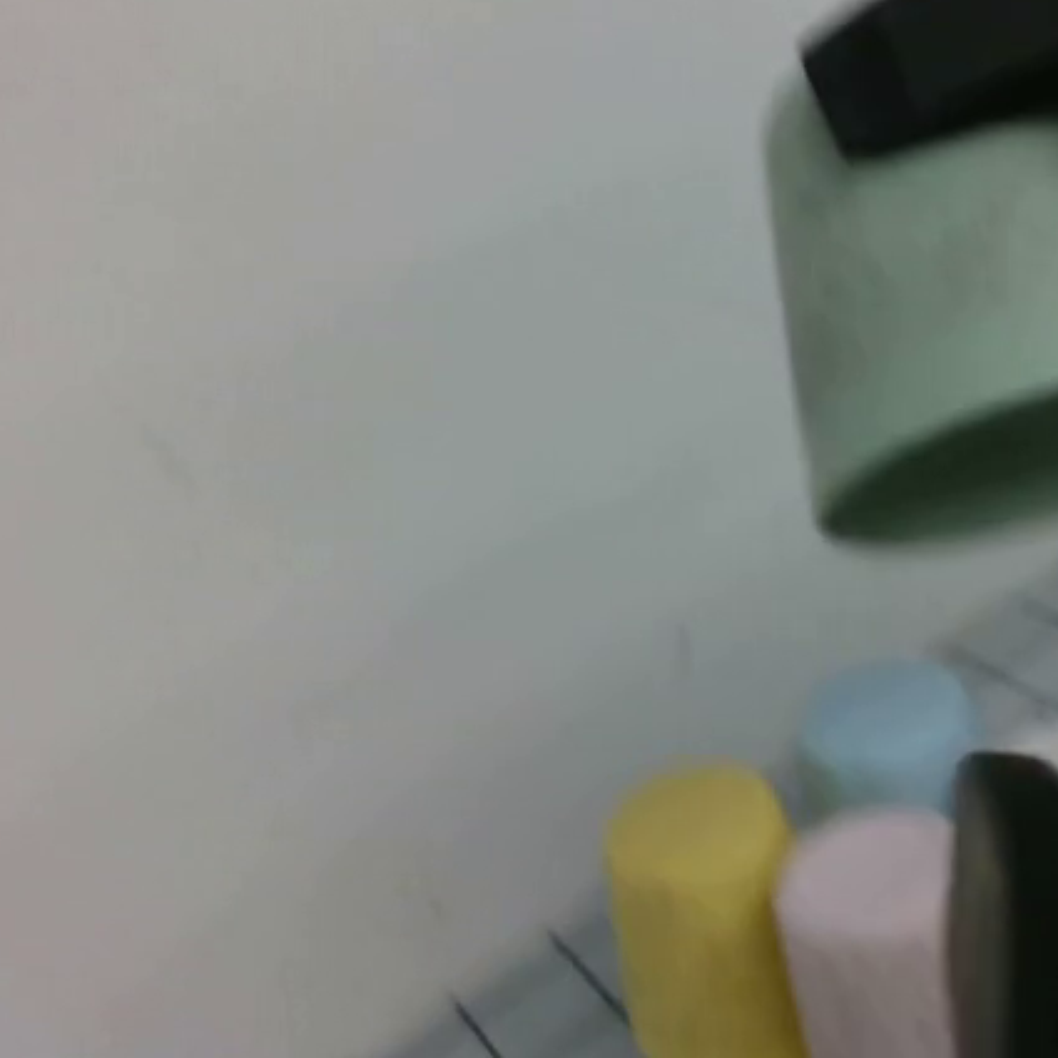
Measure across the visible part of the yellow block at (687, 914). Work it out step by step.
Real size ≈ 4.6 cm
Endpoints: (614, 919), (770, 910)
Size in the image = √((770 - 614)² + (919 - 910)²) = 156 px
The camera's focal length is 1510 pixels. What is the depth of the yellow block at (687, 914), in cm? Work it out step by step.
Distance from the camera = focal length · real size / size in the image = 1510 · 4.6 / 156 = 44.5 cm
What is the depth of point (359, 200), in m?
0.483
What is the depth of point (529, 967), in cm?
60.1
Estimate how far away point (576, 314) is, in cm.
54.1
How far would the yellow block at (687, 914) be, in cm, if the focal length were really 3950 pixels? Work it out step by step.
Distance from the camera = focal length · real size / size in the image = 3950 · 4.6 / 156 = 116.5 cm
